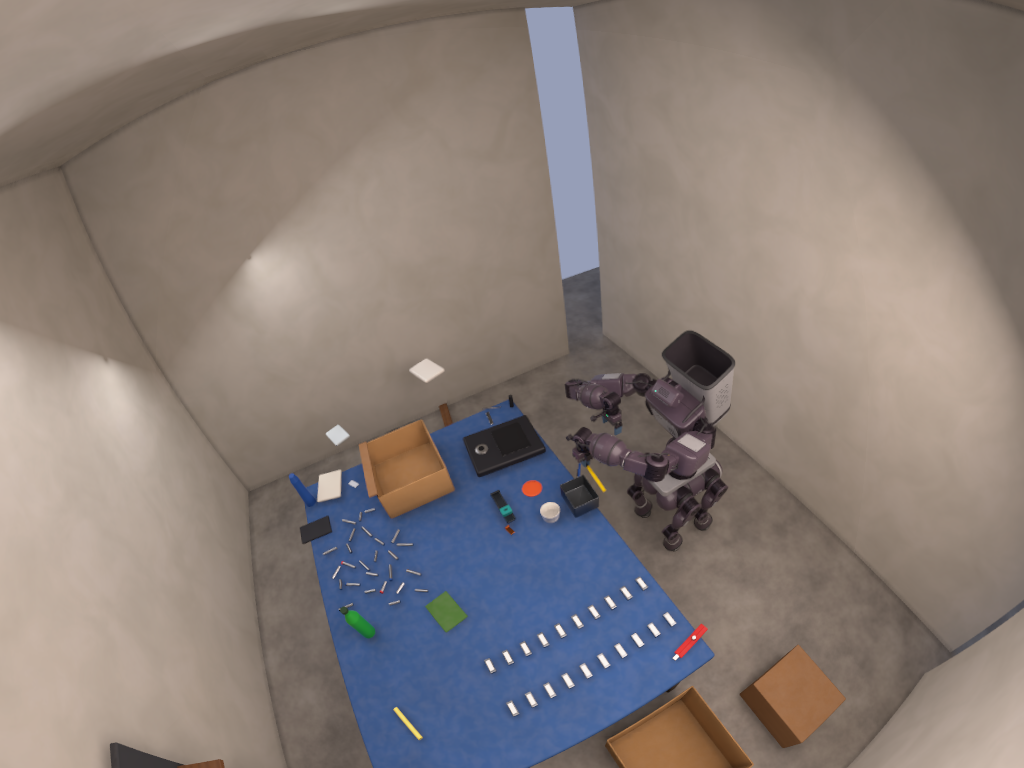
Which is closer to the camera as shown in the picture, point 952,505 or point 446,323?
point 952,505

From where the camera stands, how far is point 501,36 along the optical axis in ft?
8.477

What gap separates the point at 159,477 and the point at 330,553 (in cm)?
129.0

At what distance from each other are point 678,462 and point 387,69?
9.576 feet

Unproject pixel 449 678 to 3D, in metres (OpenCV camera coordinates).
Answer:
(-0.268, 1.265, 1.656)

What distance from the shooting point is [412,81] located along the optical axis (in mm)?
2546

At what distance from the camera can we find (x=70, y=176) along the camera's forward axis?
1.727 m

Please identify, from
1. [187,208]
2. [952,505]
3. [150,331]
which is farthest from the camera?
[150,331]

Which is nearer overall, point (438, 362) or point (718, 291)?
point (718, 291)

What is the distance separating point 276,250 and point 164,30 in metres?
2.075

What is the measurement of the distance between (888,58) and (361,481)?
3.549m

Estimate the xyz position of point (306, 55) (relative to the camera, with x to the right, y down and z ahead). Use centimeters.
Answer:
(-130.3, -208.3, 214.4)

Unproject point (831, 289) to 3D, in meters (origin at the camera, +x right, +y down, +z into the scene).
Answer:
(1.727, -0.511, 1.997)

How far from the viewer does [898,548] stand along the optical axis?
77.34 inches

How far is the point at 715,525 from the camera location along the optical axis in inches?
110.18

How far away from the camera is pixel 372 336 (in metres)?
3.480

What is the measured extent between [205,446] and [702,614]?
12.685 feet

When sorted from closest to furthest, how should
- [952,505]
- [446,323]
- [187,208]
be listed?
[952,505], [187,208], [446,323]

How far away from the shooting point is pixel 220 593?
235.1 cm

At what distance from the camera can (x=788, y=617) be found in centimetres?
217.1

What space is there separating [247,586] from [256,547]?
448mm

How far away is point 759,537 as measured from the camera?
8.682 feet

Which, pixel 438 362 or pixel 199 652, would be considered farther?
pixel 438 362
